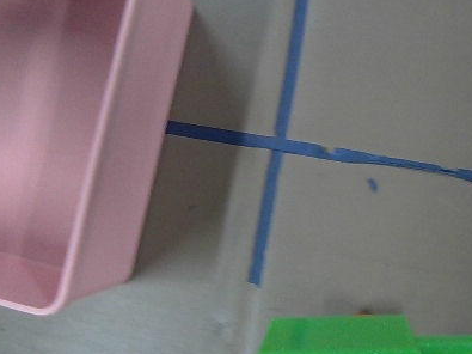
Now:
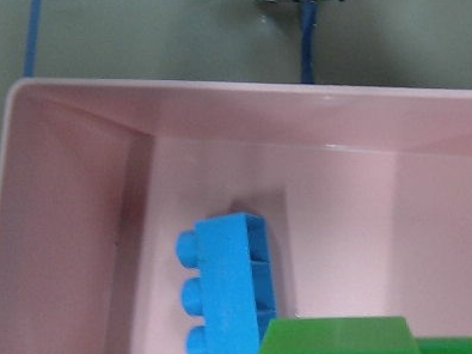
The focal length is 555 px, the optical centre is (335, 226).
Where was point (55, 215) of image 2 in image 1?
out of view
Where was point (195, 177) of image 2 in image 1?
out of view
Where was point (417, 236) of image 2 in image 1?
[85, 46]
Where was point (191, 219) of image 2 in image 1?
out of view
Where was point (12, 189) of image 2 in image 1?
out of view
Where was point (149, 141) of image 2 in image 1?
out of view
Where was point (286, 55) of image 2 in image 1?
out of view
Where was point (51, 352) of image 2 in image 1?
out of view
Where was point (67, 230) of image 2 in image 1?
out of view
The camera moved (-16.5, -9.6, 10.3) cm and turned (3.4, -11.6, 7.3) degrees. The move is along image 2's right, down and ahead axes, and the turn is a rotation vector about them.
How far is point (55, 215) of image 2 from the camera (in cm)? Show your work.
Match in image 1: out of view, so can't triangulate
Estimated depth ≈ 35.7 cm
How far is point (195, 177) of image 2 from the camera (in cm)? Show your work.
Match in image 1: out of view, so can't triangulate
Estimated depth ≈ 39.8 cm
